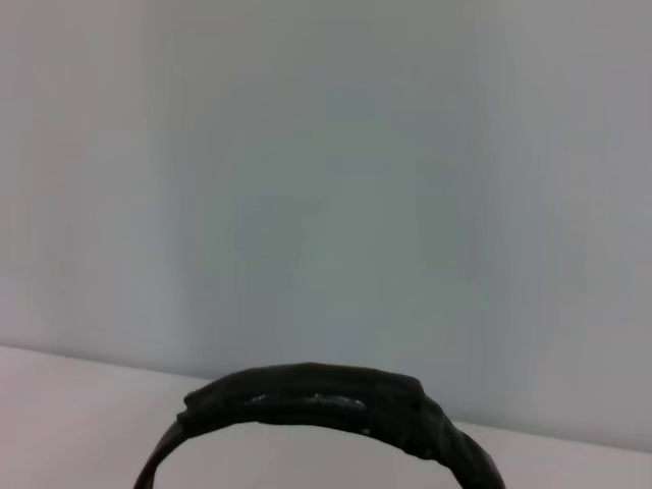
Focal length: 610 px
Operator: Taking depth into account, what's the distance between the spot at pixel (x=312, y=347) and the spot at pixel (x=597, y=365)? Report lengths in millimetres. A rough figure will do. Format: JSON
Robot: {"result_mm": 211}
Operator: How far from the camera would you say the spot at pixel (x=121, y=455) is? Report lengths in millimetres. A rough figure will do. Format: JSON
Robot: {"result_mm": 452}
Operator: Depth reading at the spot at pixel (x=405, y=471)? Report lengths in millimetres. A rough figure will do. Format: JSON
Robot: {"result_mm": 404}
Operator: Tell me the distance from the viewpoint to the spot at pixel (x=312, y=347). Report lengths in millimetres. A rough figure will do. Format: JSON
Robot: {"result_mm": 498}
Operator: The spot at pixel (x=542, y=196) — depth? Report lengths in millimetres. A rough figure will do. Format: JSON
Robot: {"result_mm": 378}
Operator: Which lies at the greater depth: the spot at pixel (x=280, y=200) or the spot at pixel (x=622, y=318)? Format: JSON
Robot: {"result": "spot at pixel (x=280, y=200)"}
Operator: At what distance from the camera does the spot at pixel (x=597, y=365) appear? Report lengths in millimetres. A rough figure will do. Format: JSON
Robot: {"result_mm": 402}
